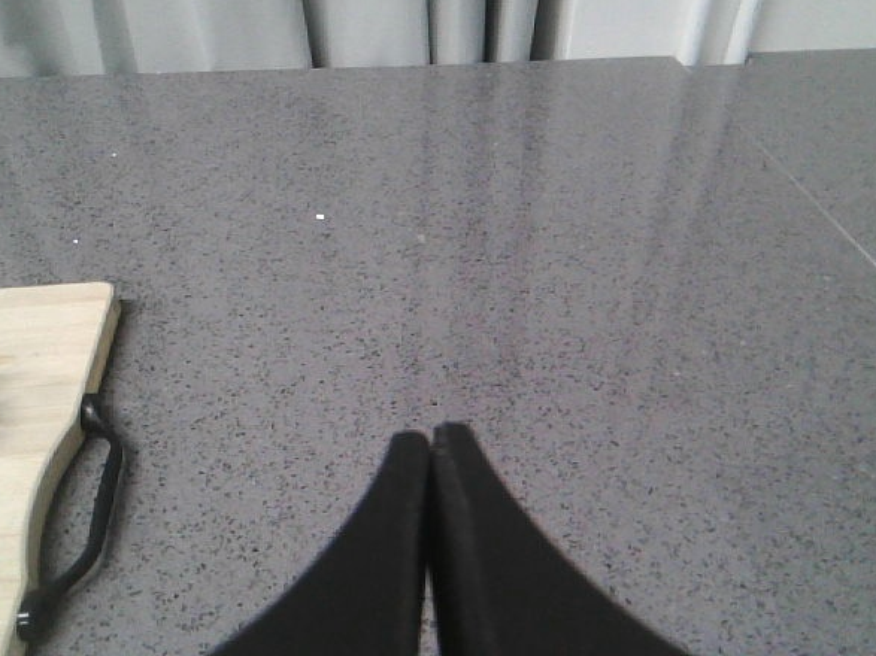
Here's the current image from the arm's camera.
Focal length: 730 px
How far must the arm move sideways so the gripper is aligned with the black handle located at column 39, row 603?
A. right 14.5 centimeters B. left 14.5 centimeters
B
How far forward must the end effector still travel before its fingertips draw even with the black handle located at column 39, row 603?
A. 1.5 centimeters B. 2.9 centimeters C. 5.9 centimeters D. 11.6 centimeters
D
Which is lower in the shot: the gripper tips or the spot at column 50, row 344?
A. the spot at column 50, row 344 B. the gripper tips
B
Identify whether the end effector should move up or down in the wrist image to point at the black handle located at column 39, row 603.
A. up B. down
B
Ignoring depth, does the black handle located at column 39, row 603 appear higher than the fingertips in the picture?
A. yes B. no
B
